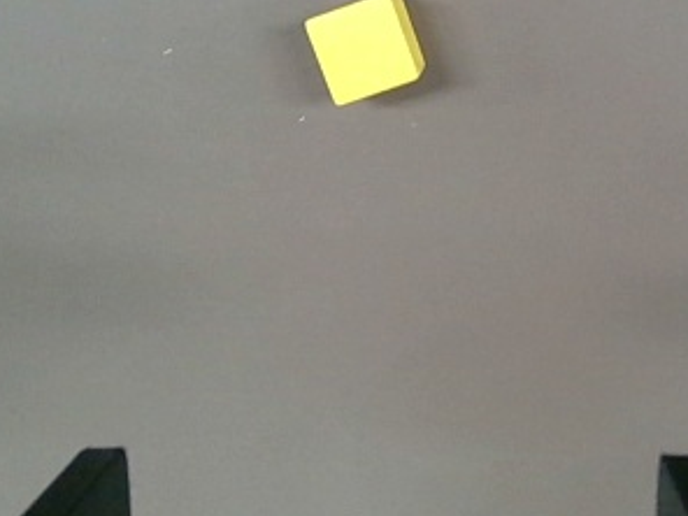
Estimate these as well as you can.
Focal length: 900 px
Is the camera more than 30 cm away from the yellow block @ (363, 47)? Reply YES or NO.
YES
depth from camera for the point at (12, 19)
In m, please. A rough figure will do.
0.55 m
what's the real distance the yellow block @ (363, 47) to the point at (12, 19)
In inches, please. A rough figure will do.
9 in
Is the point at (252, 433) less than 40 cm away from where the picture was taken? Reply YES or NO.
NO
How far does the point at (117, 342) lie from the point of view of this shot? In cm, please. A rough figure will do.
61 cm
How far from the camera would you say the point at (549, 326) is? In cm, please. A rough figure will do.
56 cm
